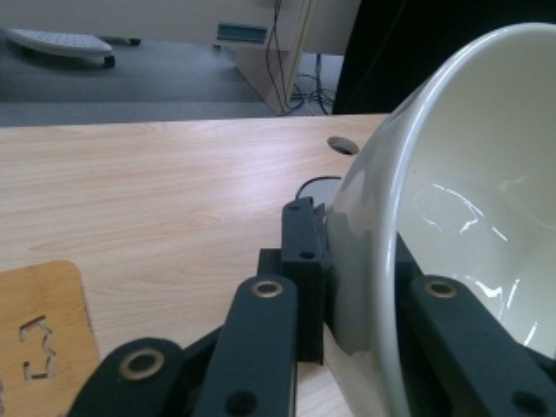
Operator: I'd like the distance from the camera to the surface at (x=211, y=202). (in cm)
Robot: ~39.1 centimeters
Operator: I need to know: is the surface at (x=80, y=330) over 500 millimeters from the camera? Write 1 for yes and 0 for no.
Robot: 0
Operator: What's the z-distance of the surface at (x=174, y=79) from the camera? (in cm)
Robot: ~189.4 centimeters
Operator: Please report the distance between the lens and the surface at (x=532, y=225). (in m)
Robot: ~0.161 meters
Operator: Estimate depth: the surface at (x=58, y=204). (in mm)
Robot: ~343 millimeters
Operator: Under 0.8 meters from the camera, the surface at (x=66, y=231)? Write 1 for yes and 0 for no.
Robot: 1
